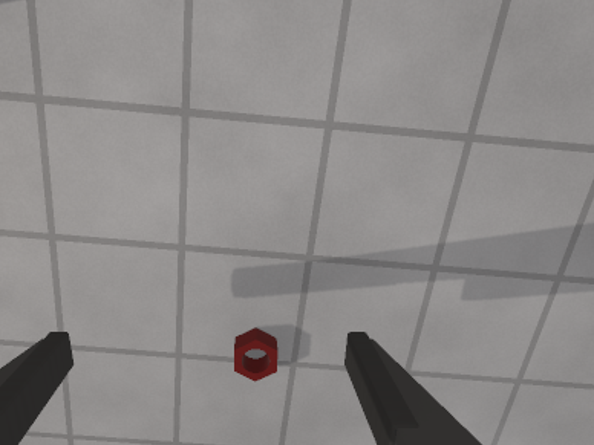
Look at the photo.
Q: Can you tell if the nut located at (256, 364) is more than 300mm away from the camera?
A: no
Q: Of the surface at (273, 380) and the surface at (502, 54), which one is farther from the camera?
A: the surface at (273, 380)
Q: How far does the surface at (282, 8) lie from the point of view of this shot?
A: 107mm
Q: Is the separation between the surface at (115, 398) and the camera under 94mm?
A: no
